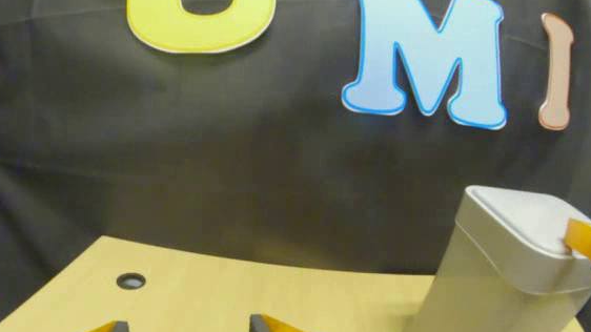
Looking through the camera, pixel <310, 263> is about 72.2 cm away.
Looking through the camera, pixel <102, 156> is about 62.1 cm away.
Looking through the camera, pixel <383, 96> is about 60.8 cm away.
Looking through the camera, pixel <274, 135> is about 63.4 cm away.
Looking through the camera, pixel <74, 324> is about 40.5 cm away.
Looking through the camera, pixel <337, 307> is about 61.2 cm away.
